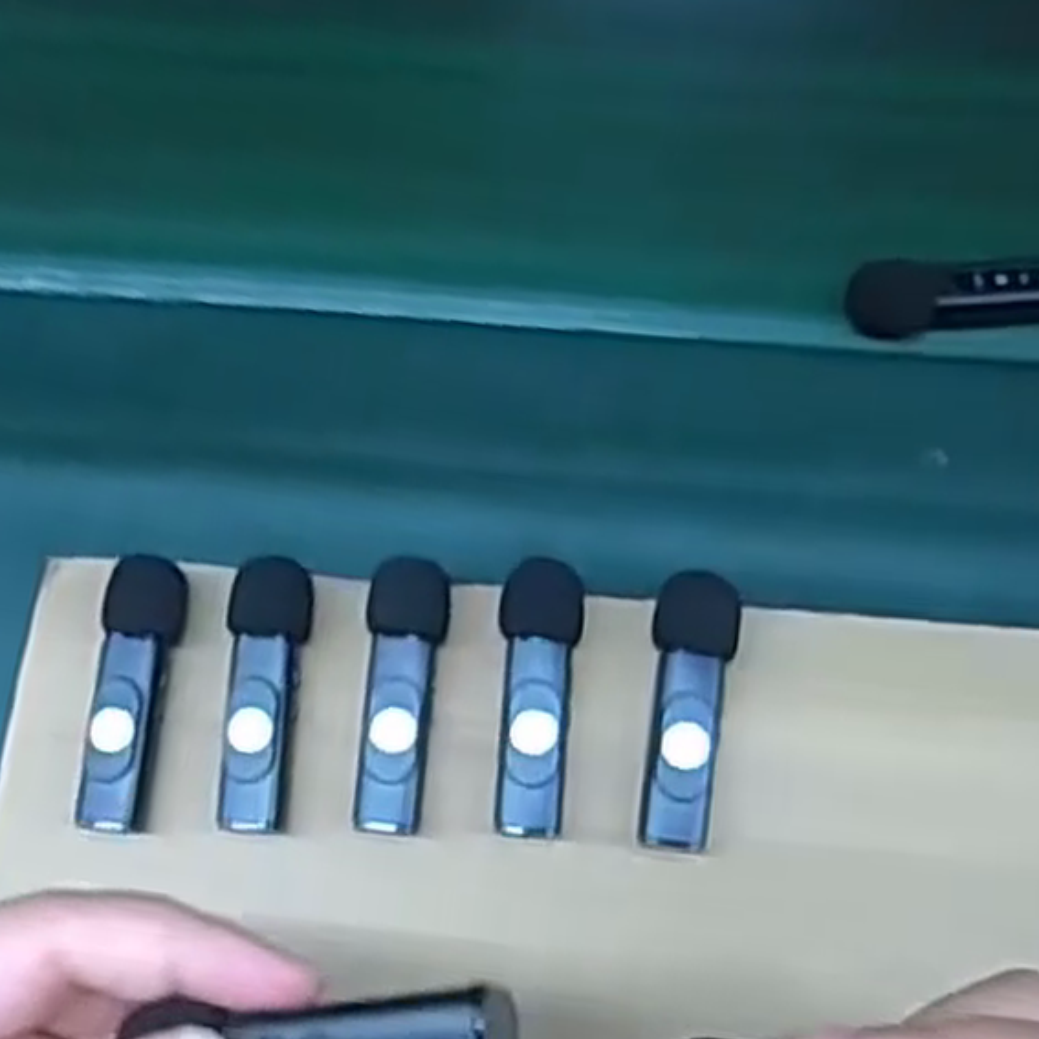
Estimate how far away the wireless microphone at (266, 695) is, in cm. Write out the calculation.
Edge pixels: (273, 557), (258, 834)
Real size parallel to the image plane ≈ 6.6 cm
Size in the image = sqrt((273 - 258)^2 + (834 - 557)^2) = 277 px
Focal length ≈ 1400 px
Depth = focal length * real size / size in the image = 1400 * 6.6 / 277 = 33.4 cm
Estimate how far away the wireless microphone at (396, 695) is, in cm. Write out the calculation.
Edge pixels: (413, 557), (387, 834)
Real size parallel to the image plane ≈ 6.6 cm
Size in the image = sqrt((413 - 387)^2 + (834 - 557)^2) = 278 px
Depth = focal length * real size / size in the image = 1400 * 6.6 / 278 = 33.2 cm
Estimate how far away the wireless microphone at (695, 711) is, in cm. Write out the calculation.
Edge pixels: (704, 570), (664, 849)
Real size parallel to the image plane ≈ 6.6 cm
Size in the image = sqrt((704 - 664)^2 + (849 - 570)^2) = 282 px
Depth = focal length * real size / size in the image = 1400 * 6.6 / 282 = 32.8 cm
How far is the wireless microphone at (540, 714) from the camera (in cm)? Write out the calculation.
Edge pixels: (542, 557), (536, 839)
Real size parallel to the image plane ≈ 6.6 cm
Size in the image = sqrt((542 - 536)^2 + (839 - 557)^2) = 282 px
Depth = focal length * real size / size in the image = 1400 * 6.6 / 282 = 32.8 cm
